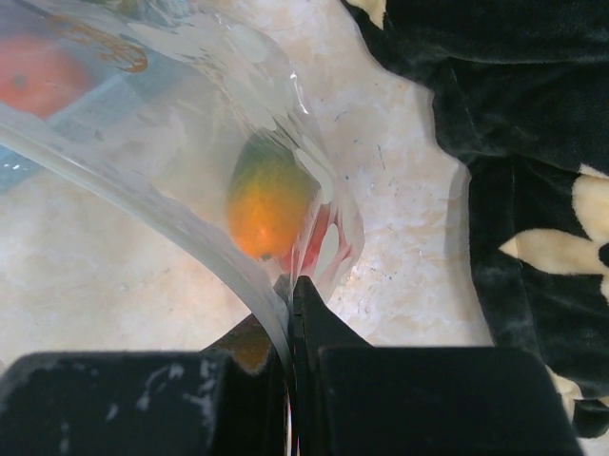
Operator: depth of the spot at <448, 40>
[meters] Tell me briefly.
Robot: From where the picture was taken, the spot at <448, 40> is about 0.280m away.
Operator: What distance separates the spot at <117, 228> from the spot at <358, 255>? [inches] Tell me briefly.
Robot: distance from the spot at <117, 228> to the spot at <358, 255> is roughly 8.9in
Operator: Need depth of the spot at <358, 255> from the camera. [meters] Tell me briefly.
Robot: Measured from the camera, the spot at <358, 255> is 0.367m away.
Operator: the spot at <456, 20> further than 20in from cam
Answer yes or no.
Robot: No
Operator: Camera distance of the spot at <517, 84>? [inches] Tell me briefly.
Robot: Looking through the camera, the spot at <517, 84> is about 10.5in away.
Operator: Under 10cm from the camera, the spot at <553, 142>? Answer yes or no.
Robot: No
